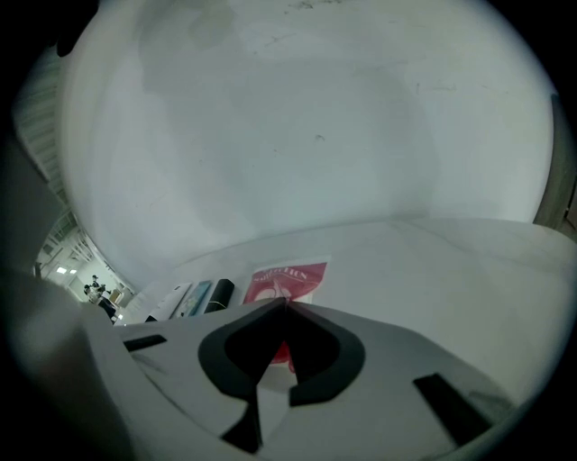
Operator: Along the viewing direction, how far away is pixel (237,294)? (Unit: centimeters)
Robot: About 16.6 cm
Operator: What depth does the camera see pixel (249,203) at? (Unit: centimeters)
Robot: About 21.6 cm
Operator: What's the camera's distance to pixel (388,198)? (Unit: centimeters)
Robot: About 16.6 cm
Operator: Pixel (215,281): how much farther than pixel (346,311)? (Unit: centimeters)
Robot: About 10.4 cm
Operator: Using depth, how far is pixel (362,266) from pixel (346,311)? (Unit: centimeters)
Robot: About 5.1 cm
Operator: What's the depth to pixel (373,157)? (Unit: centimeters)
Robot: About 14.4 cm
Operator: Pixel (362,266) is how far from the camera? (Unit: centimeters)
Robot: About 13.1 cm
